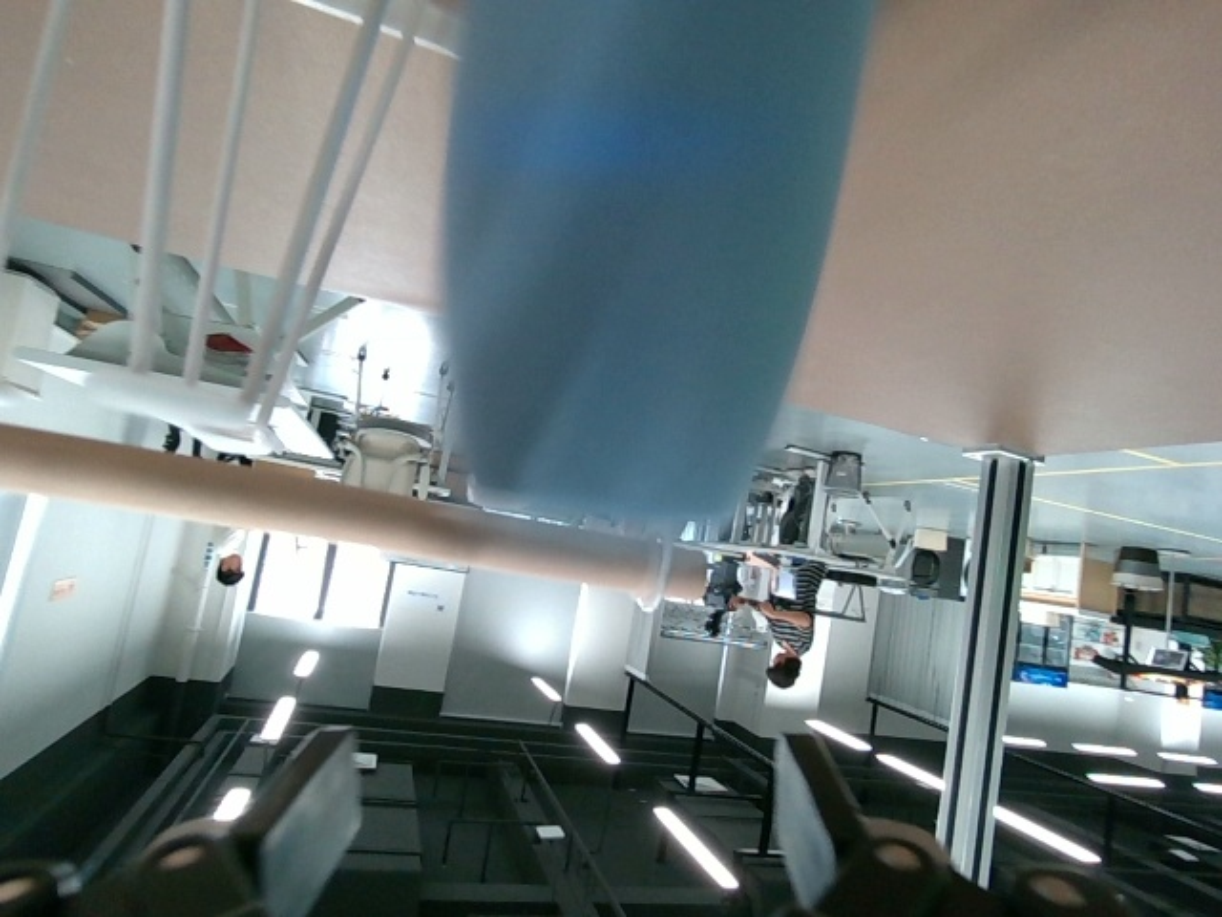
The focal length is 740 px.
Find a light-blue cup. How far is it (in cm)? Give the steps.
Location: (631, 251)
Endpoints: (445, 233), (820, 266)
Apparent size = √((820 − 445)² + (266 − 233)²) = 376 px
Physical size ≈ 7.4 cm
Depth = focal length × physical size ÷ apparent size = 740 × 7.4 ÷ 376 = 14.6 cm
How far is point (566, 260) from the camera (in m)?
0.138
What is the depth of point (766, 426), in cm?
14.7
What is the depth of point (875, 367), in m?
0.556
